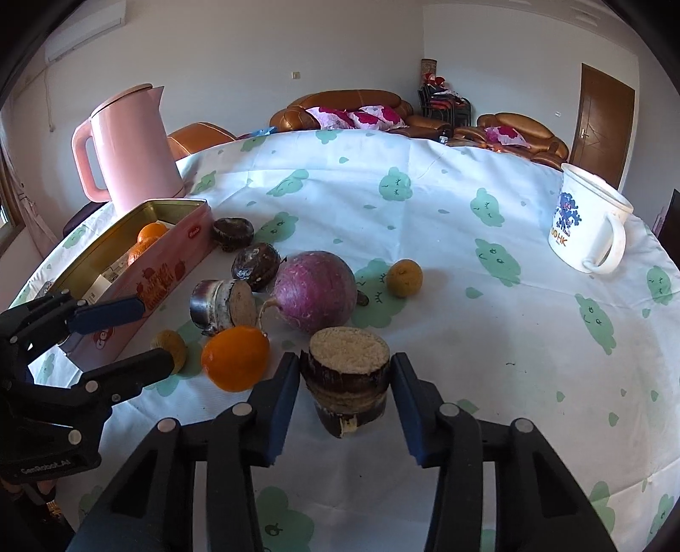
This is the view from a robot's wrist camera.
distance from camera to the dark round fruit at x=234, y=232 (cm): 22.2
the small yellow fruit at x=404, y=277 width (cm): 2.6
closest to lens, the tall pink kettle or the small yellow fruit at x=404, y=277: small yellow fruit
